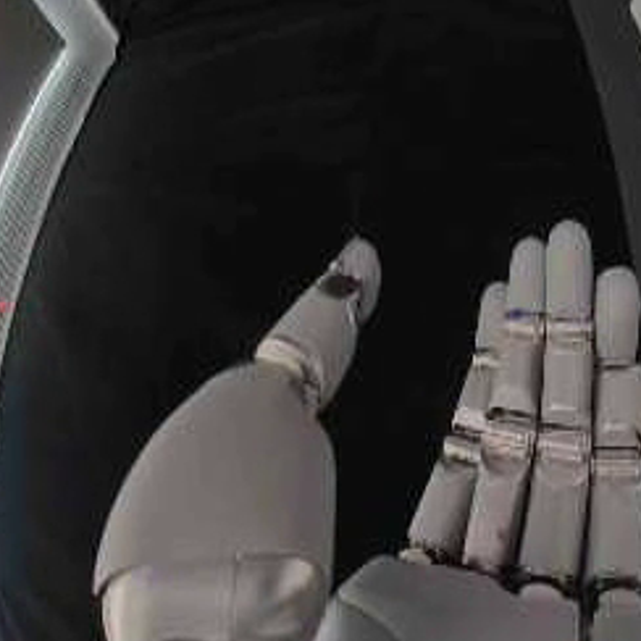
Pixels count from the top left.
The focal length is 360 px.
**How far off is the spot at (342, 30) from whoever took this picture? Answer in a sentence.**
The spot at (342, 30) appears at a camera distance of 68.9 centimeters.

**What's the depth of the spot at (235, 148) in this frame? Answer in a sentence.**
From the viewpoint of this photo, the spot at (235, 148) is 71.1 centimeters away.

**Depth reading at the spot at (214, 153)? Answer in a sentence.**
In this image, the depth of the spot at (214, 153) is roughly 73.7 centimeters.

**Which of the two, the spot at (80, 374) or the spot at (458, 53), is further from the camera? Answer in a sentence.**
Between the spot at (80, 374) and the spot at (458, 53), the more distant from the lens is the spot at (80, 374).

**Let me know the depth of the spot at (416, 114). Answer in a sentence.**
The distance from the camera to the spot at (416, 114) is 53.7 centimeters.

**How far away from the viewer does the spot at (264, 250) sit? Answer in a sentence.**
The spot at (264, 250) lies at roughly 58.7 centimeters from the camera.

